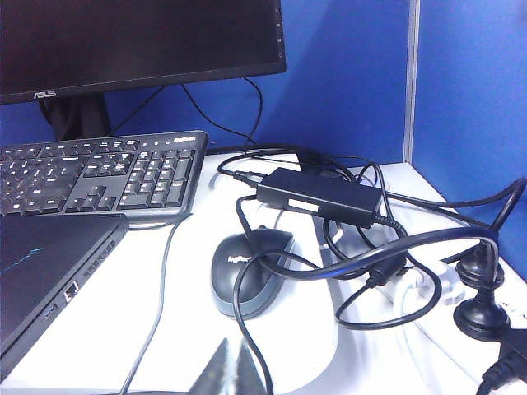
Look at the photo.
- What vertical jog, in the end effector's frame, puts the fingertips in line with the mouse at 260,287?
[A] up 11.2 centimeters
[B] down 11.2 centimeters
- B
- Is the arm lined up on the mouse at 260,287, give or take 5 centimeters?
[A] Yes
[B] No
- B
